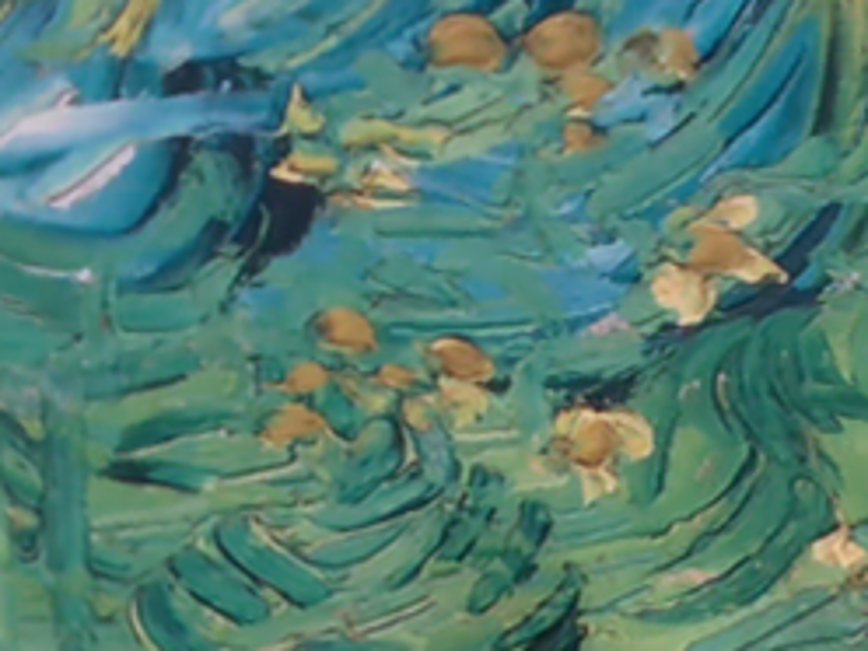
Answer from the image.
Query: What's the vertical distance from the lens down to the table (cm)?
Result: The camera is at 34.6 cm.
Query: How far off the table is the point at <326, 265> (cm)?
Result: Its height is 0.0 cm.
